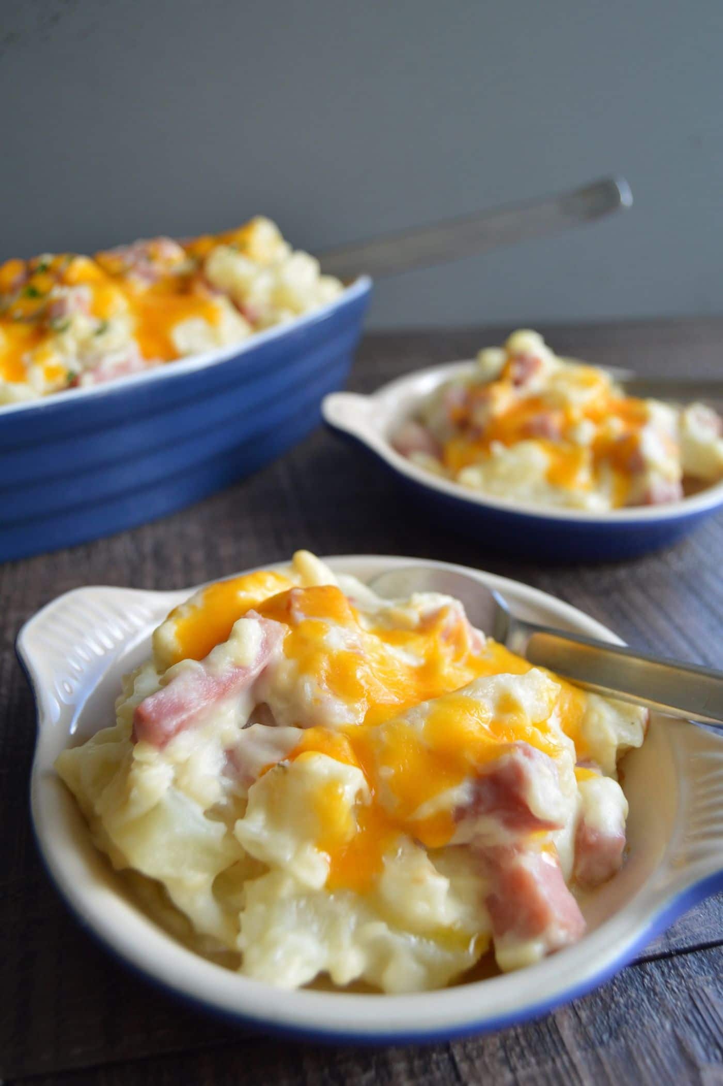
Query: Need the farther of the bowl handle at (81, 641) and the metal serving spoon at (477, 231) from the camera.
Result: I think the metal serving spoon.
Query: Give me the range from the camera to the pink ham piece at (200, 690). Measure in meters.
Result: Depth: 0.255 m.
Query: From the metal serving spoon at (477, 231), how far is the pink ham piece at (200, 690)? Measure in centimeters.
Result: Looks like 30.0 cm.
